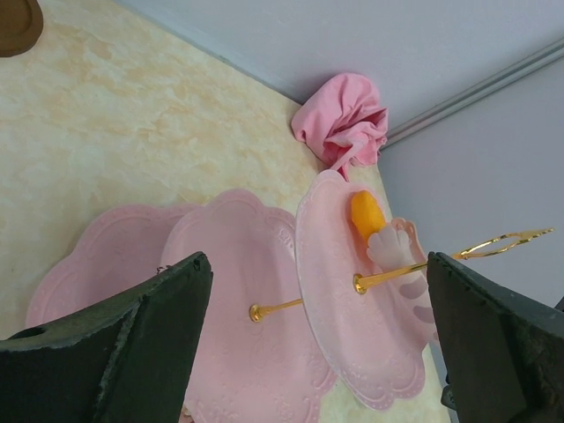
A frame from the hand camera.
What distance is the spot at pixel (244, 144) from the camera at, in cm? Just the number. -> 55.8
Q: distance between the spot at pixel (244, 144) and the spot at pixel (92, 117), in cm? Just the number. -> 21.0
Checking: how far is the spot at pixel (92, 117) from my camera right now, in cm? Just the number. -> 39.9
